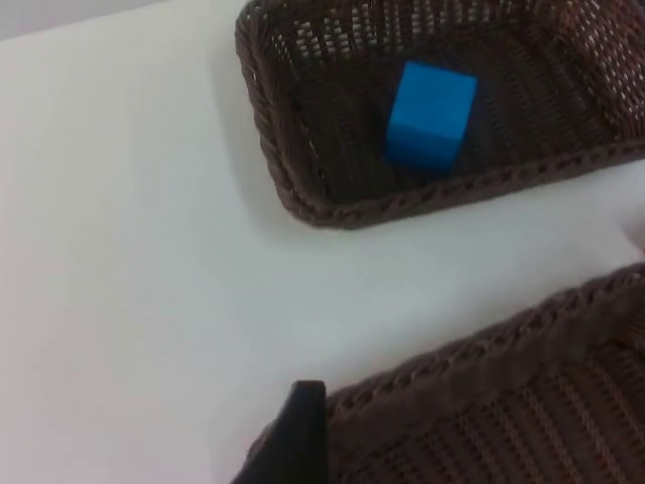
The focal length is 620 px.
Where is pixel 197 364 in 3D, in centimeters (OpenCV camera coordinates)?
(-8.5, 7.3, 40.8)

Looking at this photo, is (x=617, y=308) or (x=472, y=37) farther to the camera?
(x=472, y=37)

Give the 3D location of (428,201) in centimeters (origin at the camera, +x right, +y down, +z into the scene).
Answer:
(6.3, -3.2, 37.9)

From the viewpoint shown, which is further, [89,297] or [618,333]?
[89,297]

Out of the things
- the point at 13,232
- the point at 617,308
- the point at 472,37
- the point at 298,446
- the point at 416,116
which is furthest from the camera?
the point at 472,37

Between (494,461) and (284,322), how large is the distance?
15.8cm

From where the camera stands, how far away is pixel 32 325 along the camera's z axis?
41.9cm

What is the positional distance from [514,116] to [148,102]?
0.933ft

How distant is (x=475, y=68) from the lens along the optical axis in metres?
0.488

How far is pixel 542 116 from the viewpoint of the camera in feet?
1.538

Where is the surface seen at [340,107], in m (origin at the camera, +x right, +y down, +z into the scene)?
(0.011, -0.112, 0.473)

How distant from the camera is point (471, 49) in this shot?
49.6cm

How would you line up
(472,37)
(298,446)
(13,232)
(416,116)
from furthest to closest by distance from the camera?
1. (472,37)
2. (13,232)
3. (416,116)
4. (298,446)

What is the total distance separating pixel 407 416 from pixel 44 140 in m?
0.339

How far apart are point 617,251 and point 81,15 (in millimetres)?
460

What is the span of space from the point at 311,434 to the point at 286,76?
1.362 feet

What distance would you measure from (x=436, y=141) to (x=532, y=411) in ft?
0.599

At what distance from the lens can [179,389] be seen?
402 mm

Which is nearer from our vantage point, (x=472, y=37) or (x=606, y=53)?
(x=606, y=53)

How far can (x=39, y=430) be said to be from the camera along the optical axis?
15.40 inches

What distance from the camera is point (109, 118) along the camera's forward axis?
48.7cm

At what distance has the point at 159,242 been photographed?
1.456 feet

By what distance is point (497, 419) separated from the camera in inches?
15.18
